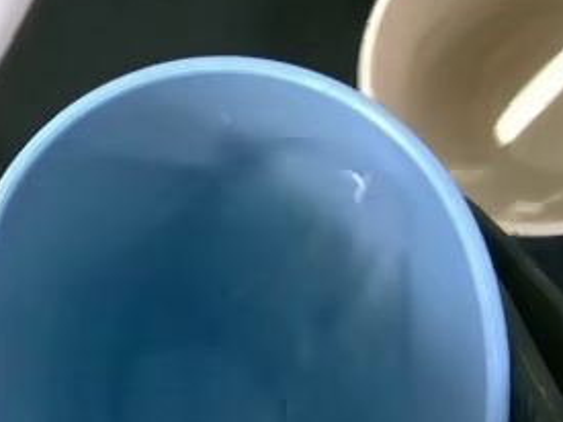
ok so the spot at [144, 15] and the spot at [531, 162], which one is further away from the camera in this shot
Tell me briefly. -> The spot at [144, 15] is the farther one.
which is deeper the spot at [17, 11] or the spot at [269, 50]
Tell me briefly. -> The spot at [17, 11] sits farther back.
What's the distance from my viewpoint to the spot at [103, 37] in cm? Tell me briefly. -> Roughly 32.4 centimeters.
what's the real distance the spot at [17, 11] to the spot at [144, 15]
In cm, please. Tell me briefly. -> About 12.1 centimeters.
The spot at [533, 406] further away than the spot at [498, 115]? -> no
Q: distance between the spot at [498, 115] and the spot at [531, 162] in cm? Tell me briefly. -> Around 2.0 centimeters.
